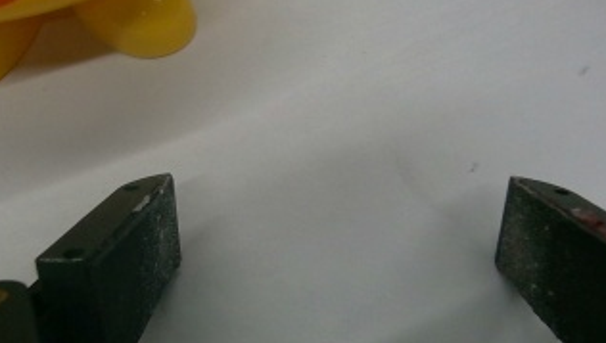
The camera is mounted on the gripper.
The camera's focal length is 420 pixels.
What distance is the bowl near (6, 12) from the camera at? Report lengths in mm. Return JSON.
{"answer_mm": 97}

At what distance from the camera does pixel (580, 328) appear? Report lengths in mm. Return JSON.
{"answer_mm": 69}

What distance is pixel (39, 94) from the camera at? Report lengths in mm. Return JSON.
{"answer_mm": 125}

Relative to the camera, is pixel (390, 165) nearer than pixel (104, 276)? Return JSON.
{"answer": false}

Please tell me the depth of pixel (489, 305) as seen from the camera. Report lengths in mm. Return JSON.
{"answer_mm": 96}

